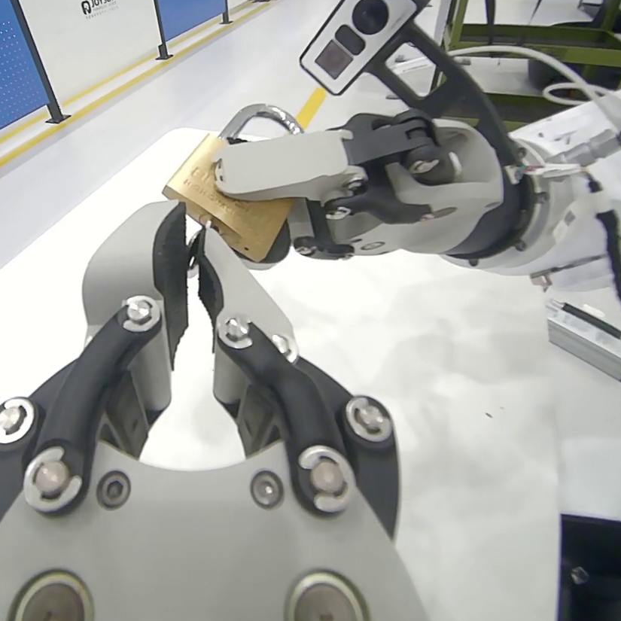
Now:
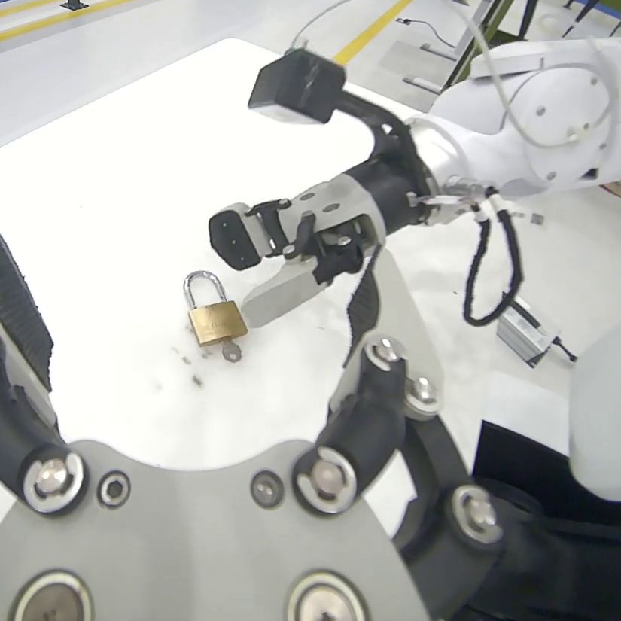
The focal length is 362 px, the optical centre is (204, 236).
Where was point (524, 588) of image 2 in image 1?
out of view
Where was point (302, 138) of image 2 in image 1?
hidden
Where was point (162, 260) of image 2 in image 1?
hidden
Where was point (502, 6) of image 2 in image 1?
[460, 1]
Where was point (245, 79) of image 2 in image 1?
hidden
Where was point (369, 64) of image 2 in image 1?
[348, 92]
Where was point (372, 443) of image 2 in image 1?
on the gripper
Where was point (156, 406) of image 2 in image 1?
out of view
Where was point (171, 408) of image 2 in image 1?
out of view
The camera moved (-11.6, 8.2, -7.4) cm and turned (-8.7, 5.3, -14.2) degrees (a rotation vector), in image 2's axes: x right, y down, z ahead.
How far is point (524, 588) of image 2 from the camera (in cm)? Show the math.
Match in image 1: out of view, so can't triangulate
Estimated depth ~ 44.3 cm
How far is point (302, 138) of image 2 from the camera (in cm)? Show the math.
Match in image 1: hidden, so can't triangulate
Estimated depth ~ 55.3 cm
